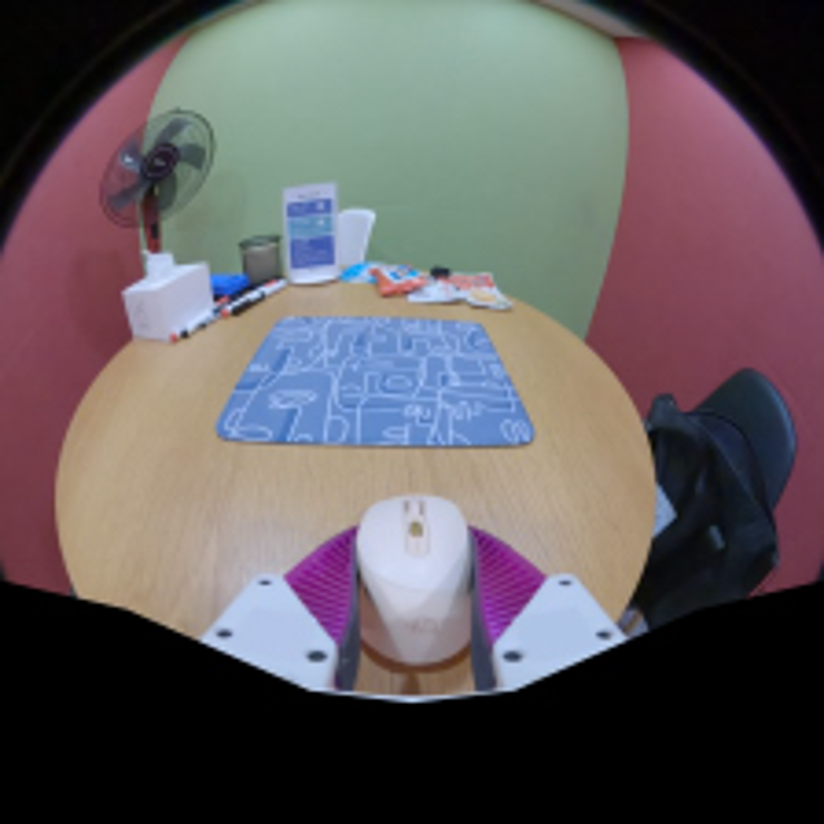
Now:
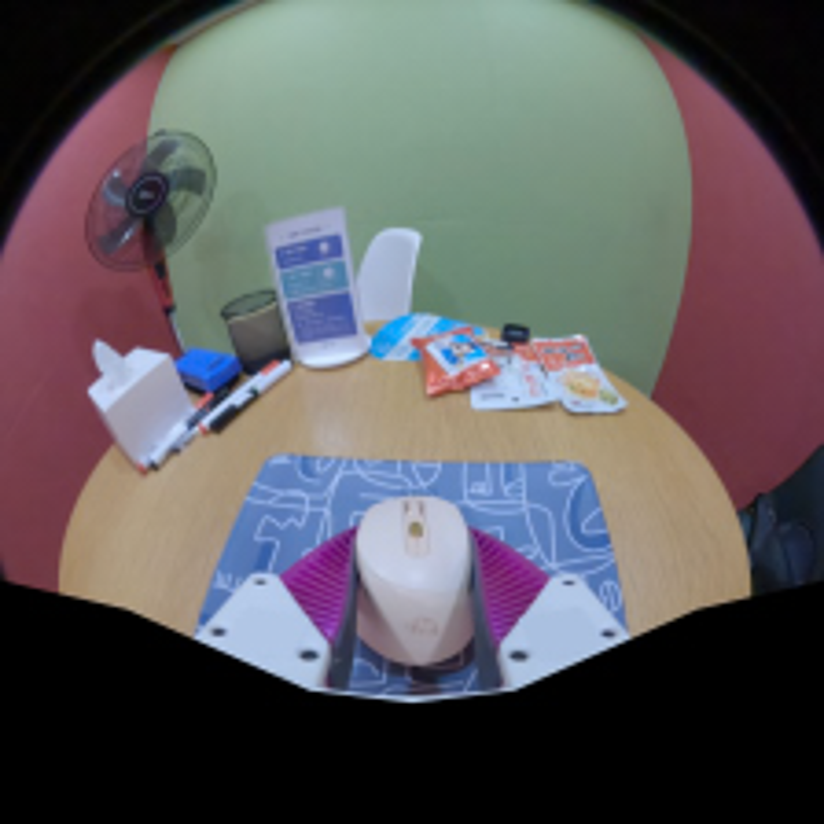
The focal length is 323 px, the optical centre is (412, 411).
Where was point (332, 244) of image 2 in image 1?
[326, 204]
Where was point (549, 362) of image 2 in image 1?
[462, 285]
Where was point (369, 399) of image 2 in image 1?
[343, 297]
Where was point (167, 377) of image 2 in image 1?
[202, 277]
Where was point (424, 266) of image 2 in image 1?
[374, 242]
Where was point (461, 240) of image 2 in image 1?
[407, 222]
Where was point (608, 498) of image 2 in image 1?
[494, 339]
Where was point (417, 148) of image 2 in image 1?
[379, 145]
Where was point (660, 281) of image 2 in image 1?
[583, 262]
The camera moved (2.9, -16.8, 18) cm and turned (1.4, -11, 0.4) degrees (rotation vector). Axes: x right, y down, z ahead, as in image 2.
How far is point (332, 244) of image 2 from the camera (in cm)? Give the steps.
Same point in image 1: (326, 204)
Lens distortion: too large to triangulate
Depth by eye ≈ 33.9 cm
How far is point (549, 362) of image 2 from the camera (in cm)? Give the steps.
Same point in image 1: (462, 285)
Lens distortion: too large to triangulate
Depth by eye ≈ 38.7 cm
